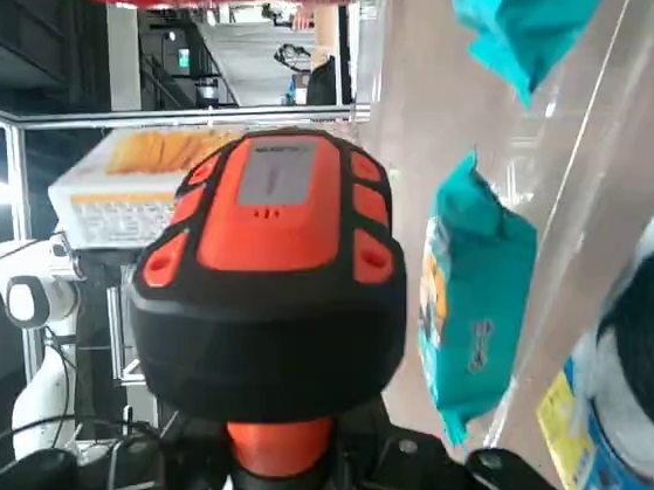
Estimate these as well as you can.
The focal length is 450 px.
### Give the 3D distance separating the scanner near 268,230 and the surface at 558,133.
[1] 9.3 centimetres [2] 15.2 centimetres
[2]

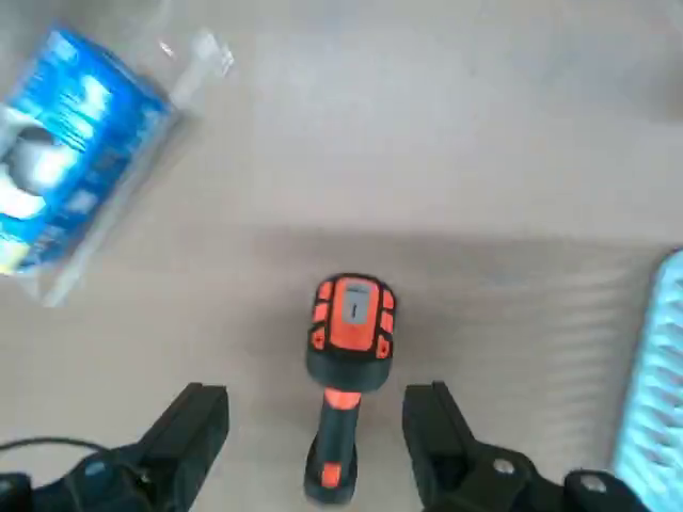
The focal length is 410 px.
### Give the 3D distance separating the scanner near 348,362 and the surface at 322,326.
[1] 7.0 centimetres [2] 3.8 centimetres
[2]

